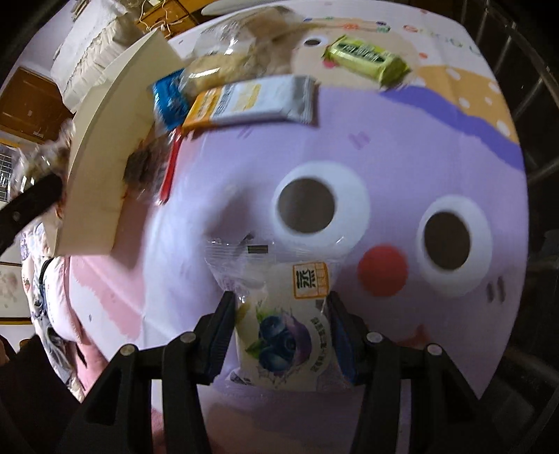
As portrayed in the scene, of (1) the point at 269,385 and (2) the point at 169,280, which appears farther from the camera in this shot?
(2) the point at 169,280

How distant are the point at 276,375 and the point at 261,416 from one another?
0.104 m

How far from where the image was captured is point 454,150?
11.2cm

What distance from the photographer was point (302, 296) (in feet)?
0.312

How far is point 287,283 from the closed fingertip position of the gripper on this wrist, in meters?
0.033

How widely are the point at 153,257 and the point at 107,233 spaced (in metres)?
0.087

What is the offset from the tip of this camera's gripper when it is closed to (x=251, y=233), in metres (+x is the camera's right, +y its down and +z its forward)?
(-0.022, -0.042, 0.026)

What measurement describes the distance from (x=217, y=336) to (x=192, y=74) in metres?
0.251

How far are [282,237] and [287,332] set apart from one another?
0.073 metres

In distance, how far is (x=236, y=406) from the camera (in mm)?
147

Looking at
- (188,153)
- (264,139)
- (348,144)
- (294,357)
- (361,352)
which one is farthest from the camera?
(188,153)

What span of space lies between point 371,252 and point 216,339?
0.343 feet

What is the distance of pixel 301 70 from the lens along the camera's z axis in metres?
0.158

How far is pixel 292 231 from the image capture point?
14.6 centimetres

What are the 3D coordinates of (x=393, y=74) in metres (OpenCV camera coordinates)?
(0.101, -0.148, 0.128)

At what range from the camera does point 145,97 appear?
0.596 ft

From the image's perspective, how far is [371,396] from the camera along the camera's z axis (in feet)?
0.143

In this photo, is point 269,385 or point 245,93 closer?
point 269,385

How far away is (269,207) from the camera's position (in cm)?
15.3

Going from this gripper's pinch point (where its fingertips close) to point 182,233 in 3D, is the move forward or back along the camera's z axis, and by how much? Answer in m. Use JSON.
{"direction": "forward", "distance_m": 0.048}

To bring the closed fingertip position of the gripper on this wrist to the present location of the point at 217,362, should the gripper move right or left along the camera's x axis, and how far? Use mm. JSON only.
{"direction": "left", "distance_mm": 25}

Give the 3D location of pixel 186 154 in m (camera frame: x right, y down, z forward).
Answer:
(-0.094, -0.086, 0.187)

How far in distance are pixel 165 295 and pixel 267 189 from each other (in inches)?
5.37

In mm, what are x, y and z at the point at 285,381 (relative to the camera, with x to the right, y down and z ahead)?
(3, 68, 87)

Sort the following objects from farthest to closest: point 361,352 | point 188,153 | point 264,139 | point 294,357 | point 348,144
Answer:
point 188,153 > point 264,139 > point 348,144 > point 294,357 > point 361,352

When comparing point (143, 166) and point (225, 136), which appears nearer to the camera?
point (225, 136)

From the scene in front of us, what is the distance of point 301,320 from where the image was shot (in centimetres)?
8.9
